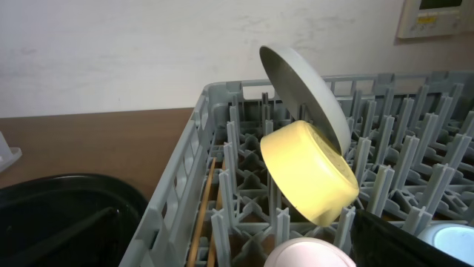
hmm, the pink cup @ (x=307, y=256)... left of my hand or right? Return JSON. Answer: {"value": "right"}
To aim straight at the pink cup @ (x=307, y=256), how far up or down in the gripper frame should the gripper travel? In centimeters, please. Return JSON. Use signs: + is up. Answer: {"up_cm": -5.6}
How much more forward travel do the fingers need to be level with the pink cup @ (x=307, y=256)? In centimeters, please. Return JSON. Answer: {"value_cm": 2.8}
